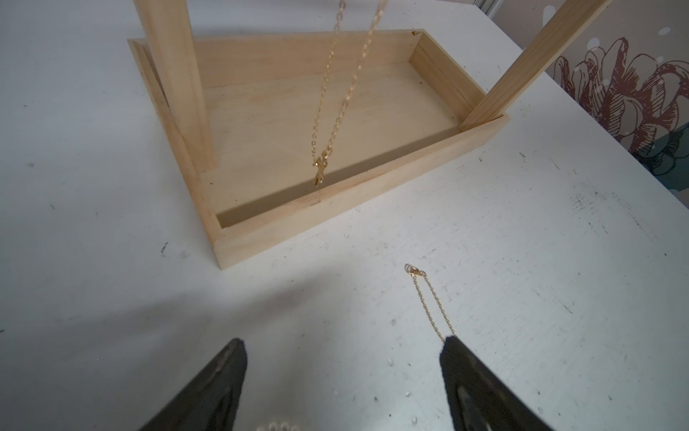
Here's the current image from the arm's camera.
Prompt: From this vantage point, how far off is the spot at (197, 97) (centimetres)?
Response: 12.2

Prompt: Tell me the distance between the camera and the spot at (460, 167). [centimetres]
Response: 25.6

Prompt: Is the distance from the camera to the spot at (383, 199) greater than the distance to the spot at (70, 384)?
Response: Yep

